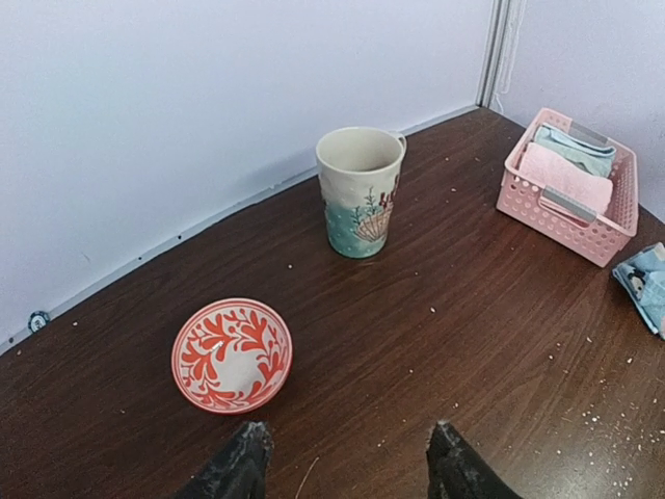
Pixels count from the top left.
The mug is roughly seventy-eight millimetres across.
The maximum extent of the mug is roughly one hundred fifty-five millimetres.
The depth of the mug is three hundred ninety-five millimetres.
Between the pale blue towel near (594,160) and the red-patterned bowl, the object deeper in the scene is the pale blue towel.
A straight line from the pale blue towel near (594,160) to the pink basket near (592,234) would be one hundred eighty millimetres long.
